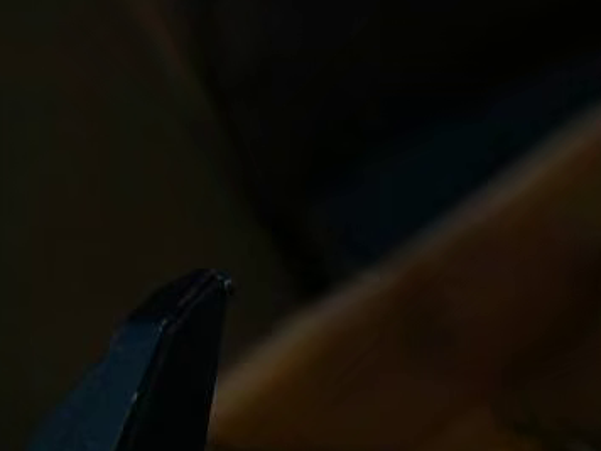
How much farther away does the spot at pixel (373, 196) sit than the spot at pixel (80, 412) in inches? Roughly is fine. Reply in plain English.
Along the depth axis, the spot at pixel (373, 196) lies beyond the spot at pixel (80, 412) by 11 in.
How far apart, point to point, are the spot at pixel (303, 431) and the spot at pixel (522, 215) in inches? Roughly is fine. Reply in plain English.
The estimated distance from the spot at pixel (522, 215) to the spot at pixel (303, 431) is 6 in.
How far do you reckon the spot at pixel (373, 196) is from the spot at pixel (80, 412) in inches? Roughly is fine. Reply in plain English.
As the crow flies, the spot at pixel (373, 196) to the spot at pixel (80, 412) is 11 in.
